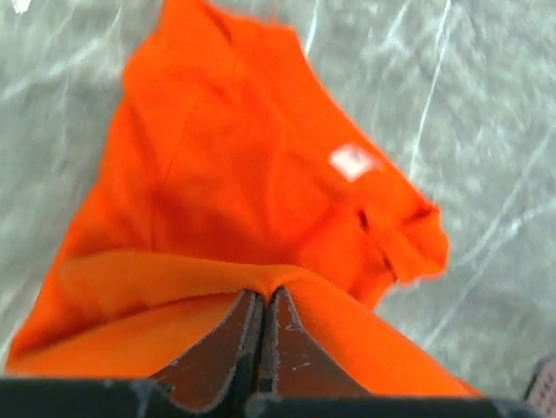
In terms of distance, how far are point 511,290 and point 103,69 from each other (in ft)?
1.34

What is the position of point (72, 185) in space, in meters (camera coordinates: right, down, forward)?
(-0.105, -0.012, 0.260)

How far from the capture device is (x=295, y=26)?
11.68 inches

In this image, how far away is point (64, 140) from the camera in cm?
25.3

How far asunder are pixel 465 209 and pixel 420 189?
0.06m

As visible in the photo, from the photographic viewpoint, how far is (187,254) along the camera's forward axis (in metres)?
0.29

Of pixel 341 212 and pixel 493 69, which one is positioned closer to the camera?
pixel 341 212

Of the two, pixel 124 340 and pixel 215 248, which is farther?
pixel 215 248

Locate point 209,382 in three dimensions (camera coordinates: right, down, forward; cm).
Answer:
(-1.1, 2.7, 7.7)

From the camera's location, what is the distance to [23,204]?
0.25 meters

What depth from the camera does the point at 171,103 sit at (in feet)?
0.88

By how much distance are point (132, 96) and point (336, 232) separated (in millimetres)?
154

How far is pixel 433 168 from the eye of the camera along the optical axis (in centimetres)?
38.0

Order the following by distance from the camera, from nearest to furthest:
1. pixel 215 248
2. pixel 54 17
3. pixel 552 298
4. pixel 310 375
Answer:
pixel 310 375
pixel 54 17
pixel 215 248
pixel 552 298

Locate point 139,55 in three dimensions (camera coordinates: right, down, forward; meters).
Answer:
(-0.070, -0.077, 0.258)

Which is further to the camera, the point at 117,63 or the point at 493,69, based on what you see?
the point at 493,69

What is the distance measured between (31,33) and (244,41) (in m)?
0.10

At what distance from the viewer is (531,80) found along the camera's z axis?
407 mm

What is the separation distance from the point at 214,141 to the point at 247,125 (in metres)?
0.02

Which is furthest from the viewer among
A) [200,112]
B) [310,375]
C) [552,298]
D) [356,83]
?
[552,298]

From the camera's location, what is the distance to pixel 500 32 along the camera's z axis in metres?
0.38

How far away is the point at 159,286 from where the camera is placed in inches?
9.63

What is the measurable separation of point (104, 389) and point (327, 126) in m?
0.29
